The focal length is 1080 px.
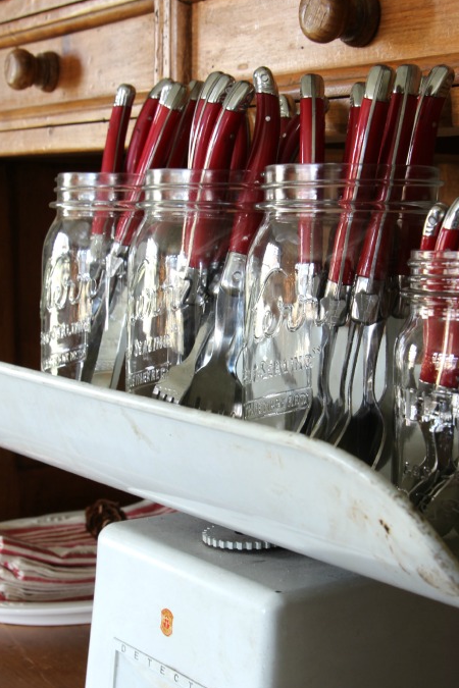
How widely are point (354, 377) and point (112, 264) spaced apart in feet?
0.77

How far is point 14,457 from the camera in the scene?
1343 mm

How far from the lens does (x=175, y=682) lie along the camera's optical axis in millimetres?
649

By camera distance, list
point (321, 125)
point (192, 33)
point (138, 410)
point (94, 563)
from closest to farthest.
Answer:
point (138, 410) < point (321, 125) < point (192, 33) < point (94, 563)

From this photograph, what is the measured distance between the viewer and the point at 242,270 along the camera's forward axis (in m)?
0.66

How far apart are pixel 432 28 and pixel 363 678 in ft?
1.25

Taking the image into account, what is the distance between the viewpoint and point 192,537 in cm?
70

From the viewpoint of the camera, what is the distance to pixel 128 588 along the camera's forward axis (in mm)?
698

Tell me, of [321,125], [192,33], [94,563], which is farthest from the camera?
[94,563]

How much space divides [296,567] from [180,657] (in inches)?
3.6

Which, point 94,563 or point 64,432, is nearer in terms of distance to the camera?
point 64,432

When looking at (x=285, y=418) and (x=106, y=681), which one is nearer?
(x=285, y=418)

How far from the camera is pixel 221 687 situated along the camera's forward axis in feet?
2.01

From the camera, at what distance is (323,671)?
603mm

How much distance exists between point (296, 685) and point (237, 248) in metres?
0.26

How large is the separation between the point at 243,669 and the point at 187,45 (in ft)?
1.56

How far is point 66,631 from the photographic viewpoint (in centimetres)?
103

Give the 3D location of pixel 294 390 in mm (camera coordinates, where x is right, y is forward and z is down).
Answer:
(36, 600, 26)

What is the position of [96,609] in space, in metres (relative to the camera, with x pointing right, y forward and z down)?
(-0.09, 0.73, 0.18)

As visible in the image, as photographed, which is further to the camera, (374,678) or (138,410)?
(374,678)

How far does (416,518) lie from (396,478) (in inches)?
7.4

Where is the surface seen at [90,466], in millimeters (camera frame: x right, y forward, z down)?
(-79, 615, 70)

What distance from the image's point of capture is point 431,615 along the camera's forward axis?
2.14ft
